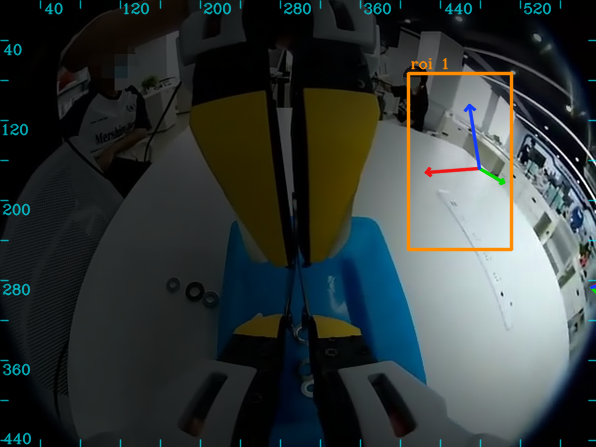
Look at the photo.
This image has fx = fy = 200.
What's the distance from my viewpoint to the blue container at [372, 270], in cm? roughly 15.6 centimetres
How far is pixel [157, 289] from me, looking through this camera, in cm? roughly 15.0 centimetres
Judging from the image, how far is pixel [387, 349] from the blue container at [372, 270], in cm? roughly 6.8 centimetres
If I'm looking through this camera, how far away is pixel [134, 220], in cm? roughly 20.4 centimetres
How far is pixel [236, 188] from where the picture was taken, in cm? roughly 4.6 centimetres
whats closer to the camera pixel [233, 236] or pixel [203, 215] pixel [233, 236]
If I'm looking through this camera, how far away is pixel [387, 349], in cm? roughly 11.6 centimetres
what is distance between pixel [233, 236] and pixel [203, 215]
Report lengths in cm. roughly 10.7 centimetres
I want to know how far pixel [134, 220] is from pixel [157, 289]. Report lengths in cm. roughly 12.7 centimetres
